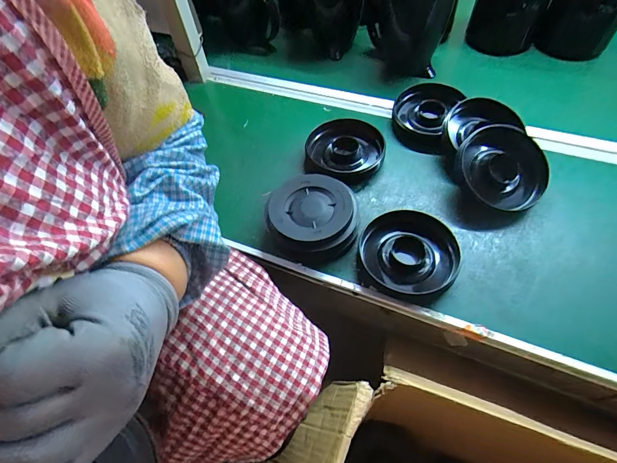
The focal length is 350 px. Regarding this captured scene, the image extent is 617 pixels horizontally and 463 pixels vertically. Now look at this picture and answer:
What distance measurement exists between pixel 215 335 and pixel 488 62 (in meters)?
0.728

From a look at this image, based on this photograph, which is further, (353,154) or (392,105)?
(392,105)

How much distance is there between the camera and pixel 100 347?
0.537 ft

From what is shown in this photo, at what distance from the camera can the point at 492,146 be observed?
492mm

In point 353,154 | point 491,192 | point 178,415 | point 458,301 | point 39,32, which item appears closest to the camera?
point 39,32

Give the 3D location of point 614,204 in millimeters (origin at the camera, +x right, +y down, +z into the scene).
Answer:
(427, -38, 485)

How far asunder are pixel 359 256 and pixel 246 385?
213 mm

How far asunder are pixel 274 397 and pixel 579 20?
0.860m

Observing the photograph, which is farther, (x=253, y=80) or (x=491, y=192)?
(x=253, y=80)

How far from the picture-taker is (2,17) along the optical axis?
0.439ft

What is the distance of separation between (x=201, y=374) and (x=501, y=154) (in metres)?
0.466

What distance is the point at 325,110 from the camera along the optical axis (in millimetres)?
621

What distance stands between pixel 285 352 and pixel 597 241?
0.438 metres

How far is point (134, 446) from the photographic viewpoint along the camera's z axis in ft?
0.771

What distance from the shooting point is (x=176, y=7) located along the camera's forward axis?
592mm

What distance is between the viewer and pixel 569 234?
0.463m

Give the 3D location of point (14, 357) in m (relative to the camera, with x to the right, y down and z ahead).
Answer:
(-0.127, 0.054, 0.150)

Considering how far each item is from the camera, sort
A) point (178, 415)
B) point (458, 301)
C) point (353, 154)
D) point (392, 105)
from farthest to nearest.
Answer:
point (392, 105) > point (353, 154) > point (458, 301) > point (178, 415)

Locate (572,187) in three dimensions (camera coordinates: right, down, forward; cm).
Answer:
(38.3, -6.3, 50.5)

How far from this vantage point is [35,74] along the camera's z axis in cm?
15.0

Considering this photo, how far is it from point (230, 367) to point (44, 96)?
23.6 cm

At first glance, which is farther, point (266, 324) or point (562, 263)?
point (562, 263)

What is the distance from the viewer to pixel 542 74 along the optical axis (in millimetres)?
719
